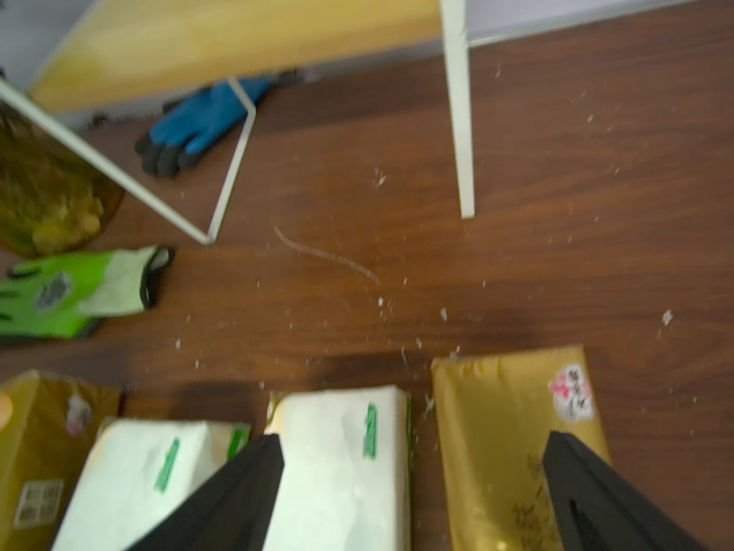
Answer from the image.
Distance, the gold box seen at 494,429 to the white box seen at 341,453? Tell me briefly.
Answer: Somewhere around 88 millimeters.
What is the depth separation between the gold box seen at 494,429 and the white box seen at 341,453, the farther of the two? Tell me briefly.
Answer: My estimate is 34 millimeters.
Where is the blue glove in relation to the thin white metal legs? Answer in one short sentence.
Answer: The blue glove is on the floor behind and next to the white leg frame on the left.
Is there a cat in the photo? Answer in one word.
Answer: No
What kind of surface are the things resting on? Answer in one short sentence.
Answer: They are resting on a dark brown wood-look surface scattered with small pale bits of debris.
